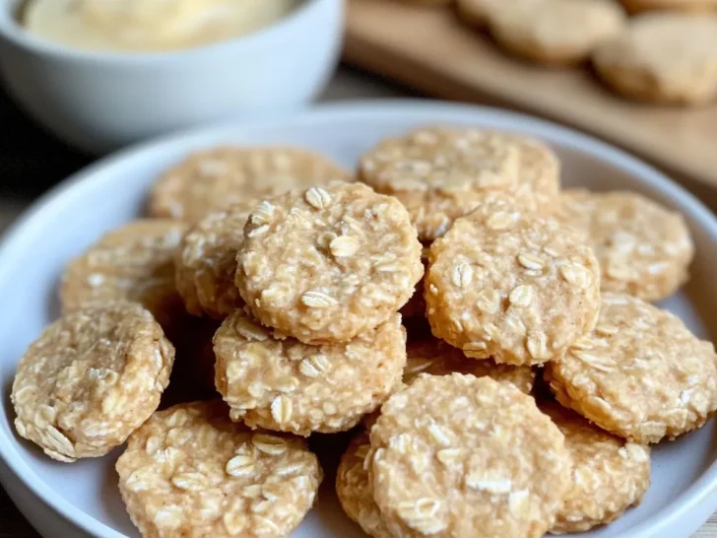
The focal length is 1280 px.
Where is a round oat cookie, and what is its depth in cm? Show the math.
Pixel: (215, 477)
Opposite edges: (116, 465), (317, 487)
Apparent size = sqrt((317 - 116)^2 + (487 - 465)^2) = 202 px
Actual size ≈ 4.8 cm
Depth = focal length * actual size / apparent size = 1280 * 4.8 / 202 = 30.4 cm
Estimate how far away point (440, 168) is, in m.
0.349
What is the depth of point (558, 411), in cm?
32.0
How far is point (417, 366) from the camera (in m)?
0.320
